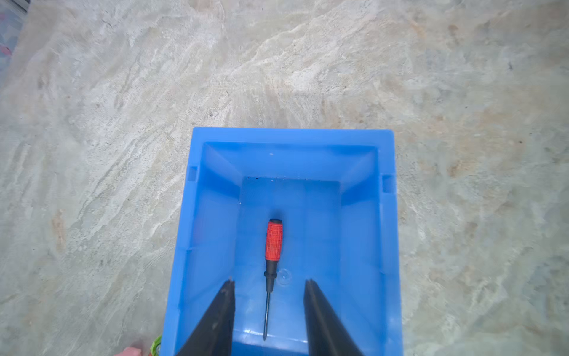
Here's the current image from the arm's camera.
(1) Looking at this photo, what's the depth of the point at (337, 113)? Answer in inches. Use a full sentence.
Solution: The distance between the lens and the point at (337, 113) is 10.4 in.
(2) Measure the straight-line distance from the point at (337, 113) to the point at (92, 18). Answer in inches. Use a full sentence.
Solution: The straight-line distance between the point at (337, 113) and the point at (92, 18) is 18.2 in.
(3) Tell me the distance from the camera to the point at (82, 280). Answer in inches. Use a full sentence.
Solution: Along the camera's viewing axis, the point at (82, 280) is 10.6 in out.
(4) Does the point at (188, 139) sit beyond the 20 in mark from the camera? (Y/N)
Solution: N
